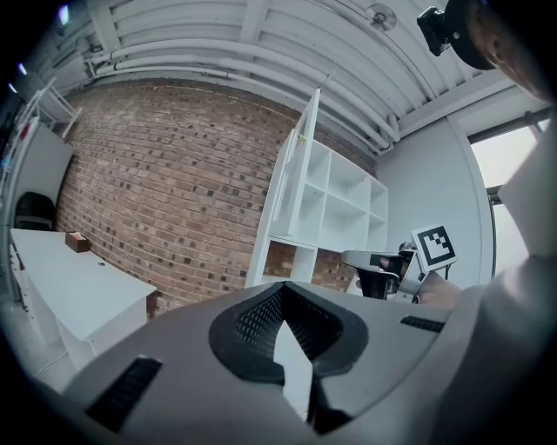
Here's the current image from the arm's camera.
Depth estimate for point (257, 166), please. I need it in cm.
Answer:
approx. 93.0 cm
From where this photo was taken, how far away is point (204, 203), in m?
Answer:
approx. 0.790 m
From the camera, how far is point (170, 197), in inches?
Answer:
approx. 28.1 in
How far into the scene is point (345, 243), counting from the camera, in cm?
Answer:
approx. 97.1 cm
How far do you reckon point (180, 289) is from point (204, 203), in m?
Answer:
approx. 0.599 m
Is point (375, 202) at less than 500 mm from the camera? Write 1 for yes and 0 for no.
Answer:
0
